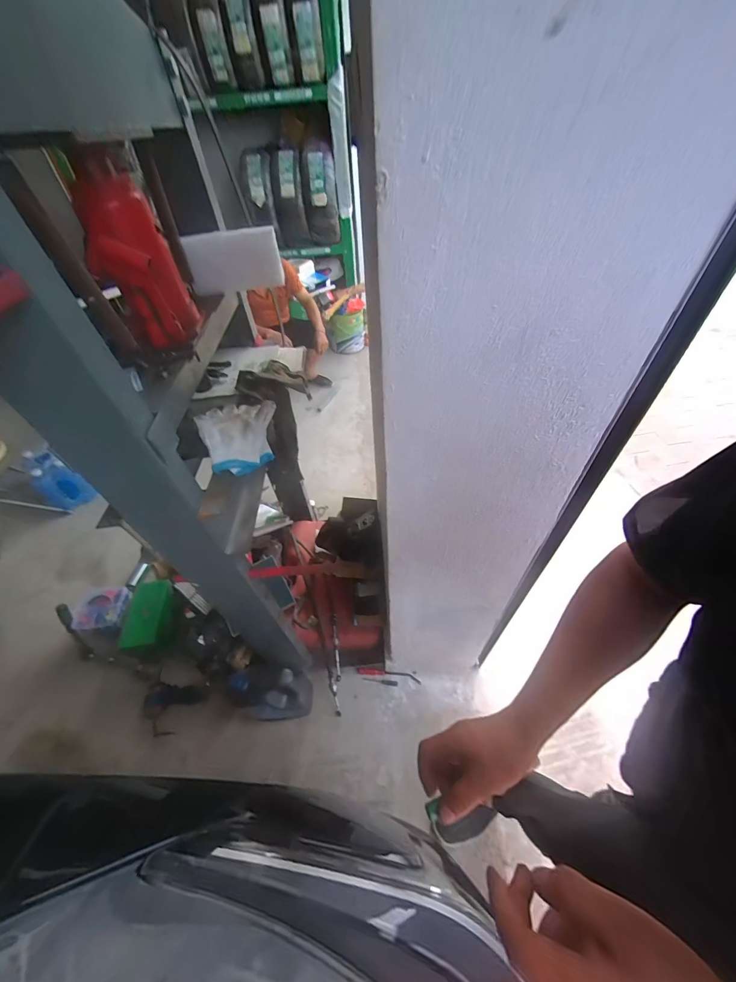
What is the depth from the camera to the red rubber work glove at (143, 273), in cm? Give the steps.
Opposite edges: (93, 181), (170, 350)
Actual size across the view ≈ 29.9 cm
Size in pixels = √((170 - 93)² + (350 - 181)²) = 186 px
Focal length ≈ 340 px
Distance from the camera = focal length × actual size / size in pixels = 340 × 29.9 / 186 = 54.7 cm
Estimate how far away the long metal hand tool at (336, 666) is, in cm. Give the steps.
Opposite edges: (335, 614), (335, 714)
Actual size across the view ≈ 34.3 cm
Size in pixels = 714 - 614 = 100 px
Distance from the camera = focal length × actual size / size in pixels = 340 × 34.3 / 100 = 116.6 cm
